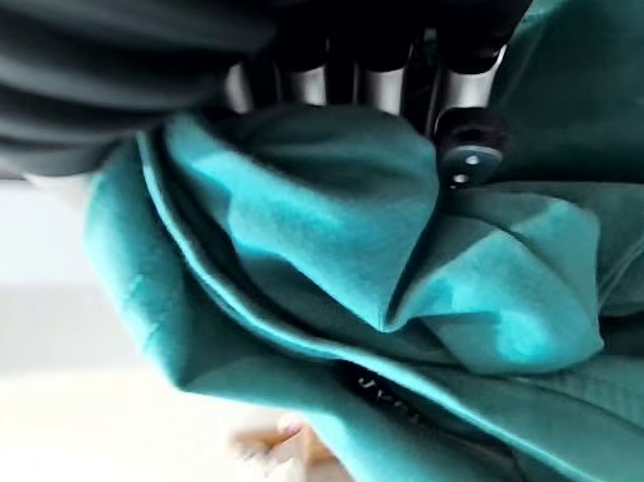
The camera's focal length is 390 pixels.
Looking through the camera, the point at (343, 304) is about sixty-nine millimetres away.
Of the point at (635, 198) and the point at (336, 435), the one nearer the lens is the point at (336, 435).
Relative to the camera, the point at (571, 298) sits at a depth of sixty-eight millimetres.
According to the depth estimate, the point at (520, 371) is seventy-two millimetres from the camera.
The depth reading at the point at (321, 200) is sixty-four millimetres.
